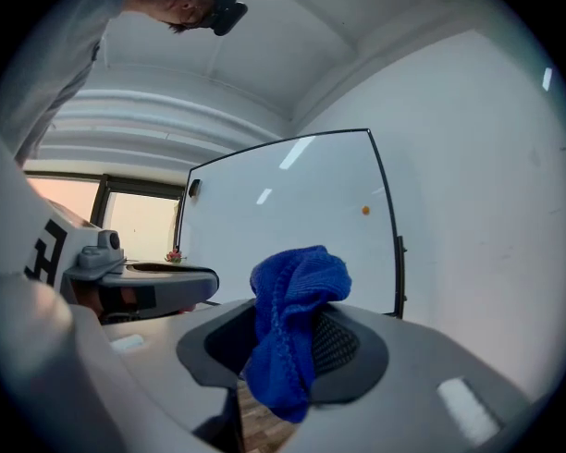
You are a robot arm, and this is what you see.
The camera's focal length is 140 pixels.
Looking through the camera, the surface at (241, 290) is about 0.627 meters away.
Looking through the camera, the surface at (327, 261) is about 0.090 meters away.
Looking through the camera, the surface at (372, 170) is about 0.575 meters away.
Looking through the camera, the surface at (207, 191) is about 0.816 meters away.
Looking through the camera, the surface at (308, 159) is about 0.673 meters away.
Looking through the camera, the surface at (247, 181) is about 0.743 meters away.
